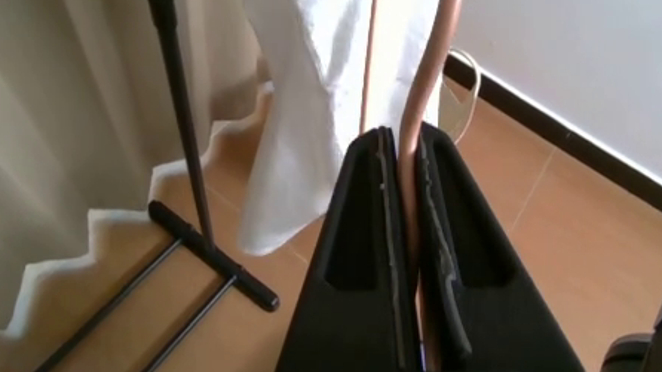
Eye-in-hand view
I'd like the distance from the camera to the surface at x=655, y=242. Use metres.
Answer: 1.40 m.
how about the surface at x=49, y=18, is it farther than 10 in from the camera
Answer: Yes.
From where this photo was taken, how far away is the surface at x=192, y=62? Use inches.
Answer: 42 in.
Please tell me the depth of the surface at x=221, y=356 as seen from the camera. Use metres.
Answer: 1.10 m.
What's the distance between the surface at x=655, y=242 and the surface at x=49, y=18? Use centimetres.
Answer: 160 cm.
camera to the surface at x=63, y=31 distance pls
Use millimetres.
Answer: 719 mm.
